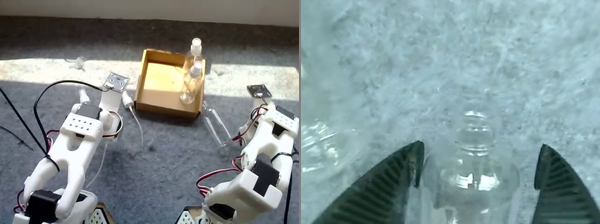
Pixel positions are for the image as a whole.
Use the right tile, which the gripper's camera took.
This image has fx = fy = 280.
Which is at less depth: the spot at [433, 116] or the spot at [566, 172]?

the spot at [566, 172]

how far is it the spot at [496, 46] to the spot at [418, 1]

3.7 cm

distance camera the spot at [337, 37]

11.3 cm

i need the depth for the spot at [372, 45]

11.5 cm

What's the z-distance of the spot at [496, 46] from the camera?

11.7 cm

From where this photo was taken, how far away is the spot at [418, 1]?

10.9 cm

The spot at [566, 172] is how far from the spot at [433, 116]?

5.9 cm

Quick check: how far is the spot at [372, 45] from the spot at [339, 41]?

1.3 cm

